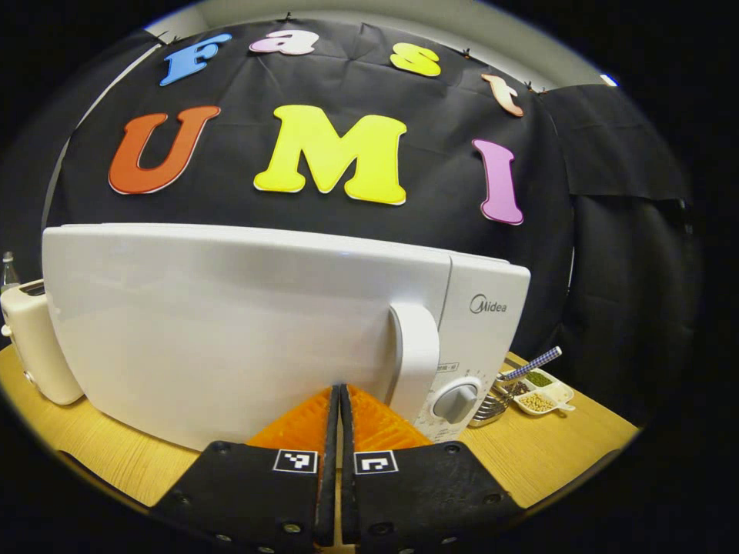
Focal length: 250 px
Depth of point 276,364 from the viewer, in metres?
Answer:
~0.12 m.
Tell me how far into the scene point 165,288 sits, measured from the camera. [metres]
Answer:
~0.09 m.
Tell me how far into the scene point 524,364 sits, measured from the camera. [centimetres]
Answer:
~48 cm.
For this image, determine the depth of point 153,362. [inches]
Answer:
~4 in.
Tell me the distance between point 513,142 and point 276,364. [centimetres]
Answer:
~94 cm.
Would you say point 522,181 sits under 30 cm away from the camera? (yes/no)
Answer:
No.
